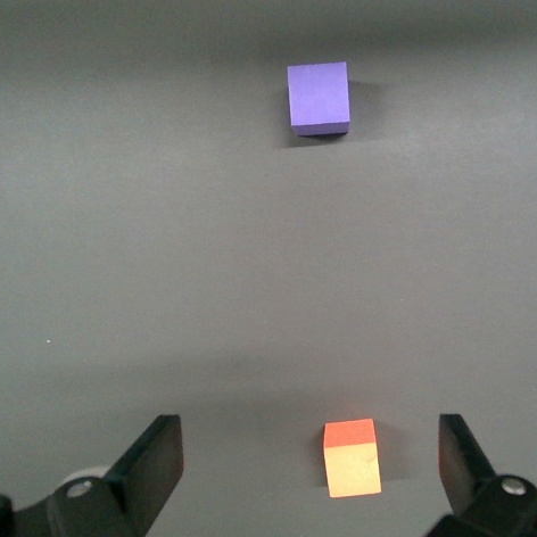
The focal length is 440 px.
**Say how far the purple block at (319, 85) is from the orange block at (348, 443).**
0.396 metres

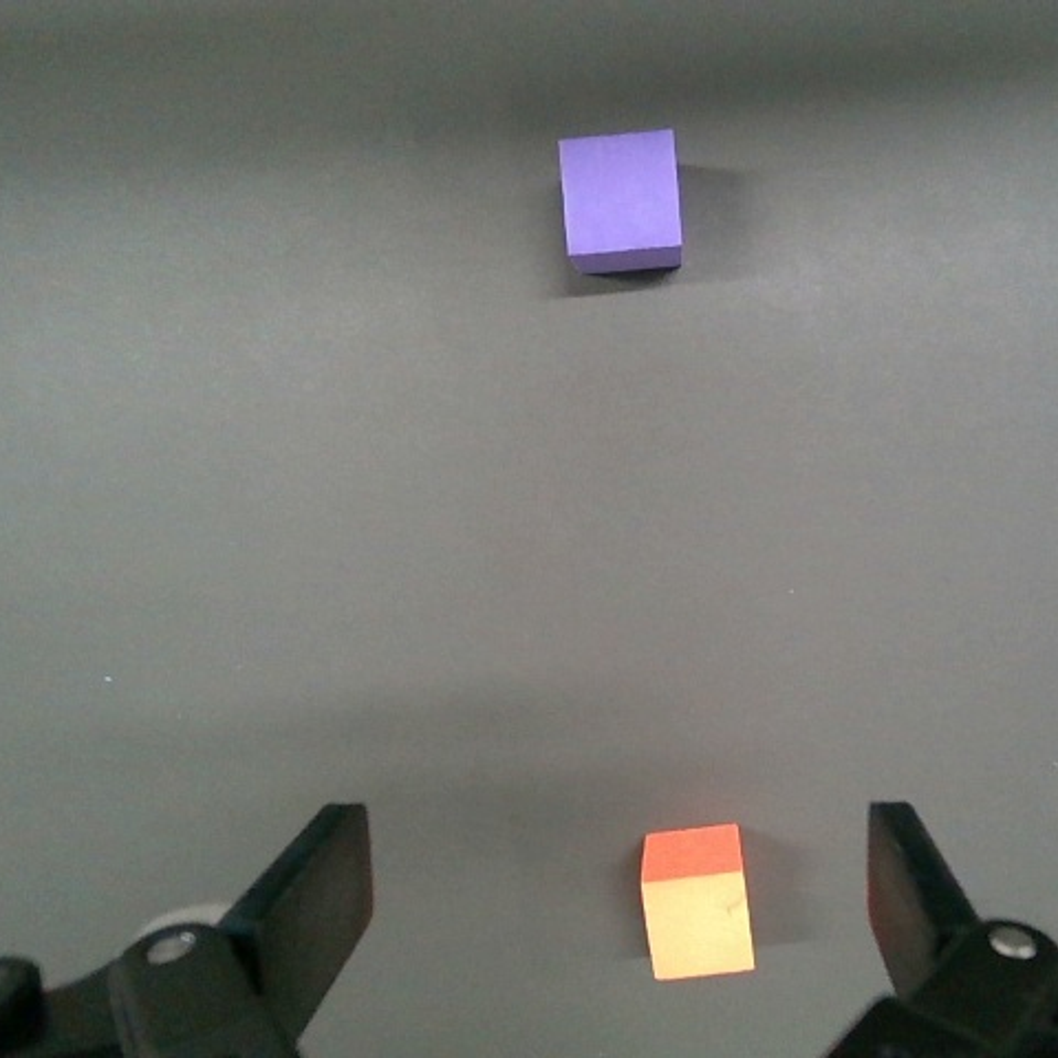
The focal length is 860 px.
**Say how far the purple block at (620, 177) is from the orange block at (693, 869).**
0.395 metres

